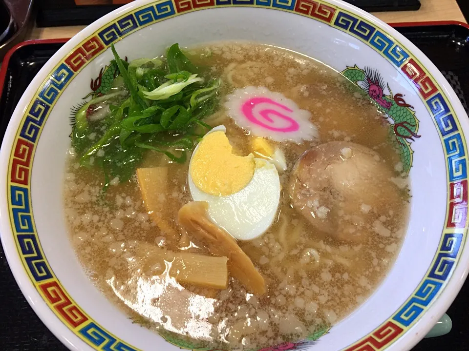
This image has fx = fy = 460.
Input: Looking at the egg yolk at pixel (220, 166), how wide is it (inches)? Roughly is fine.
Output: The egg yolk at pixel (220, 166) is approximately 1 inch in width.
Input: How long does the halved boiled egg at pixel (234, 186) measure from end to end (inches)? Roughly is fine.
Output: The true length of the halved boiled egg at pixel (234, 186), not its pixel size, is 2 inches.
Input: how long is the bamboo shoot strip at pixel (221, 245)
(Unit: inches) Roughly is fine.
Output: The maximum extent of the bamboo shoot strip at pixel (221, 245) is roughly 2 inches.
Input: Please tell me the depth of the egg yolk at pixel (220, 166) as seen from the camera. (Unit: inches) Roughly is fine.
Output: Looking through the camera, the egg yolk at pixel (220, 166) is about 8 inches away.
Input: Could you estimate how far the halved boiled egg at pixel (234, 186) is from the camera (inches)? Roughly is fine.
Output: The camera is separated from the halved boiled egg at pixel (234, 186) by 8 inches.
